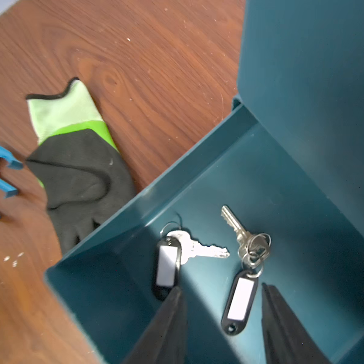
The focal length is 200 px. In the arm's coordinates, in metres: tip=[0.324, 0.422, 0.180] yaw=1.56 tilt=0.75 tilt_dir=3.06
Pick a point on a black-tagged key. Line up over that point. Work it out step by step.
Black-tagged key: at (240, 299)
Spot straight below the gripper: (206, 274)
Gap right in the image ≈ 0.028 m
Gap up in the image ≈ -0.017 m
Image right, in the arm's axes = (cos(yaw), sin(yaw)) = (cos(1.56), sin(1.56)) = (0.011, 1.000)
Image up, in the arm's axes = (-sin(yaw), cos(yaw)) = (-1.000, 0.011)
Move = gap right × image right + gap up × image up = 0.028 × (0.011, 1.000) + (-0.017) × (-1.000, 0.011) = (0.017, 0.028) m
Goal = tip + move = (0.324, 0.422) + (0.017, 0.028) = (0.341, 0.450) m
Distance to move = √(0.017² + 0.028²) = 0.033 m
Already lined up (within 0.02 m)? 0.033 ≥ 0.02, so no
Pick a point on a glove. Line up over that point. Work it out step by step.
Glove: at (80, 176)
Spot straight below the gripper: (206, 274)
Gap right in the image ≈ -0.156 m
Gap up in the image ≈ 0.099 m
Image right, in the arm's axes = (cos(yaw), sin(yaw)) = (cos(1.56), sin(1.56)) = (0.011, 1.000)
Image up, in the arm's axes = (-sin(yaw), cos(yaw)) = (-1.000, 0.011)
Move = gap right × image right + gap up × image up = -0.156 × (0.011, 1.000) + 0.099 × (-1.000, 0.011) = (-0.101, -0.155) m
Goal = tip + move = (0.324, 0.422) + (-0.101, -0.155) = (0.223, 0.267) m
Distance to move = √((-0.101)² + (-0.155)²) = 0.185 m
Already lined up (within 0.02 m)? 0.185 ≥ 0.02, so no
